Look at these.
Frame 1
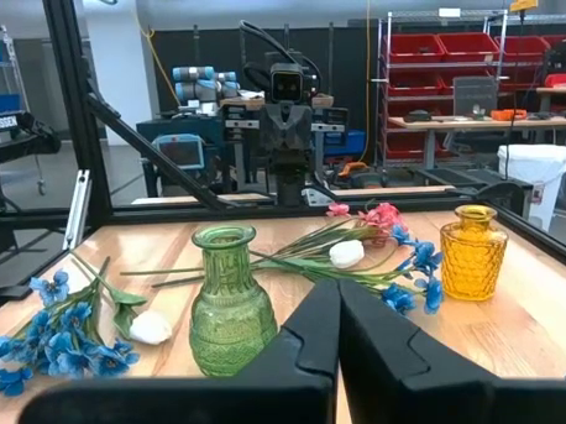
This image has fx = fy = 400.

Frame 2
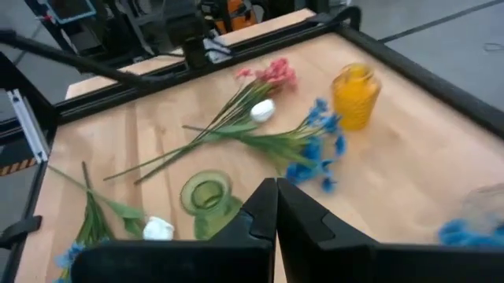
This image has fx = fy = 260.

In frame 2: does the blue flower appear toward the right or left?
left
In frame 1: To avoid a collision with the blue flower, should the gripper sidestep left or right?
right
